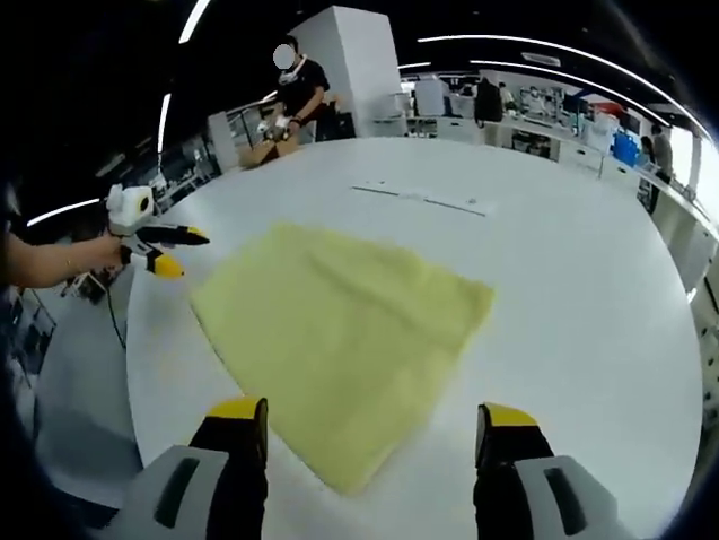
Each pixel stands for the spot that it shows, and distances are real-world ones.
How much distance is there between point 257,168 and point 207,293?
3.331 ft

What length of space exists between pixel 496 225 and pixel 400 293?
0.192 m

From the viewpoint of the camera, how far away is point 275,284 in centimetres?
28.0

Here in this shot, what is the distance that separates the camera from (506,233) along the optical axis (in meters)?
0.279

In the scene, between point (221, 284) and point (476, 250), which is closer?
point (476, 250)

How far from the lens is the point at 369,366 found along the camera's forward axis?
0.176 meters

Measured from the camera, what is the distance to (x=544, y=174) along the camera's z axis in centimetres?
45.3

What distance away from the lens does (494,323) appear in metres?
0.182

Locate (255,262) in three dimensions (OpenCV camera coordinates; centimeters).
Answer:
(-15.3, -1.3, 33.0)

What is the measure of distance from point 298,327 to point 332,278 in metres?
0.070

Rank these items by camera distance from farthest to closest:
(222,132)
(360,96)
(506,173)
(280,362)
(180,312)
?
(222,132), (360,96), (506,173), (180,312), (280,362)

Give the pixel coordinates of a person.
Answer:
[297,84]

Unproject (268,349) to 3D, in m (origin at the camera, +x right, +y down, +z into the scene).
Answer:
(-0.088, 0.074, 0.208)

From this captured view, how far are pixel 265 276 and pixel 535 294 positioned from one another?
318 mm

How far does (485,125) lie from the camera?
1.723 meters

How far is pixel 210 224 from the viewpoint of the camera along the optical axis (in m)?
0.573

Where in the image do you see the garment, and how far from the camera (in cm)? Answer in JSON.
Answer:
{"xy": [336, 327], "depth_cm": 21.2}

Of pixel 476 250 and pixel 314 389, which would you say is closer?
pixel 314 389

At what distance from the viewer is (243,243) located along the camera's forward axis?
0.405 m

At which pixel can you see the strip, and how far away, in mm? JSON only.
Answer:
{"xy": [421, 197], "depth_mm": 403}
